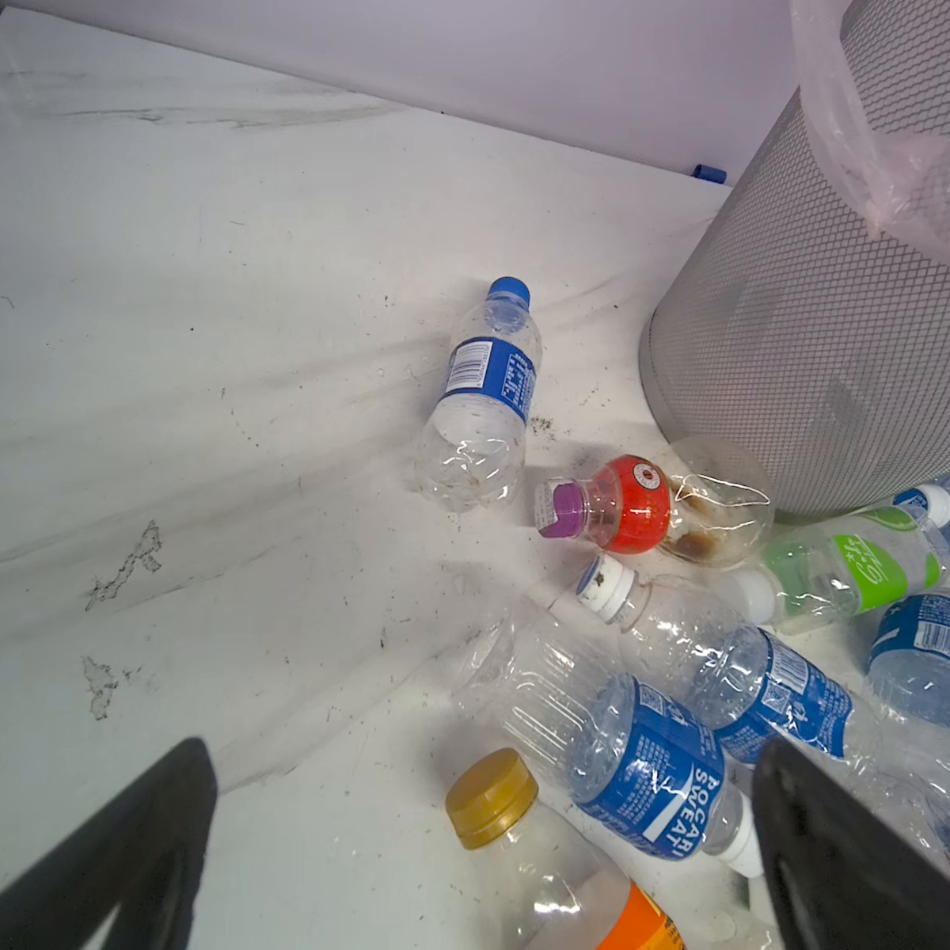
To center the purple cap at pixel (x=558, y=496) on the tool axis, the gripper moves 43 mm to the right and 64 mm down.
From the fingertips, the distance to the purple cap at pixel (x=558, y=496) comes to 220 mm.
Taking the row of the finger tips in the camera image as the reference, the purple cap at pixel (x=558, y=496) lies above it.
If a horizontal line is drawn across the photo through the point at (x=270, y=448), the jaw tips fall below it.
